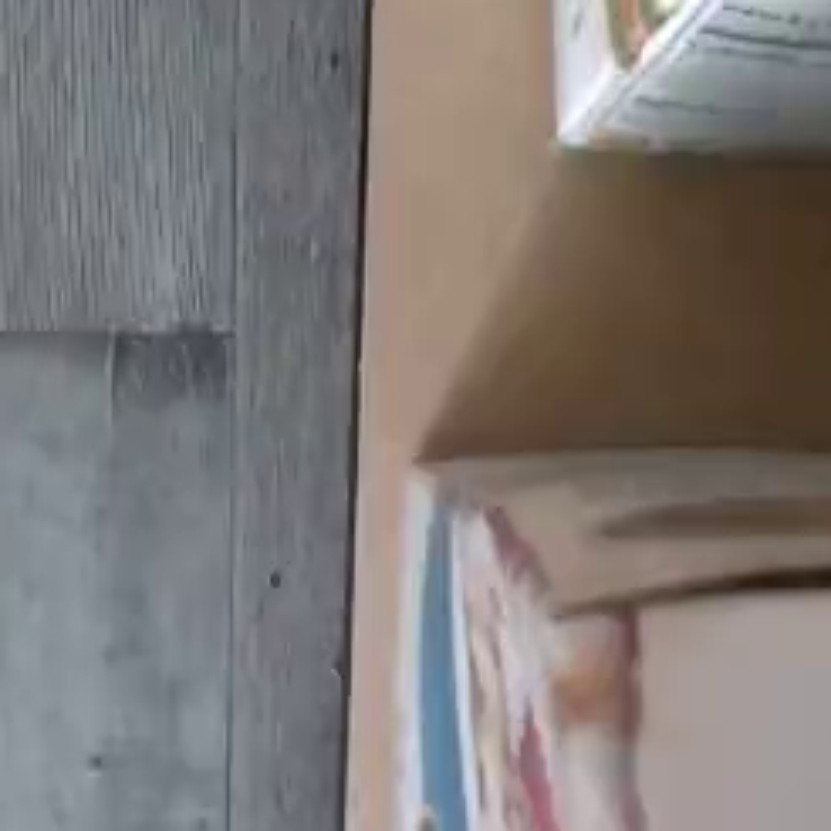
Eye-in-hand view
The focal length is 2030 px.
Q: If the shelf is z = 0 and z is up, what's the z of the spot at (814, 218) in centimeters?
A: 0.0 cm
